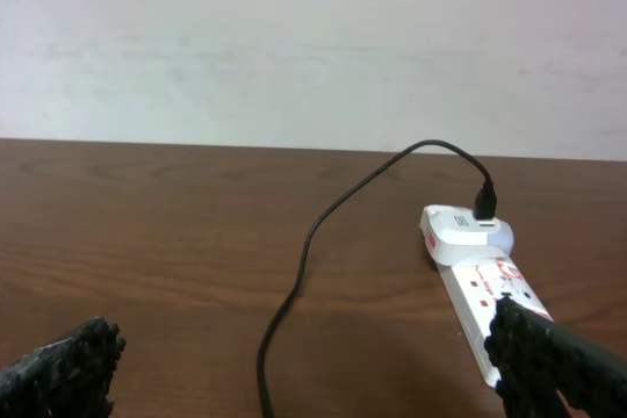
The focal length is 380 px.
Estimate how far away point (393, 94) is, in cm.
57.3
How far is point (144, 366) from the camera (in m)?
0.274
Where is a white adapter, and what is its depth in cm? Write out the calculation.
Location: (468, 243)
Edge pixels: (451, 300), (519, 270)
Apparent size = sqrt((519 - 451)**2 + (300 - 270)**2) = 74 px
Real size ~ 6.7 cm
Depth = focal length * real size / apparent size = 380 * 6.7 / 74 = 34.4 cm
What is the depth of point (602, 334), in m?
0.302
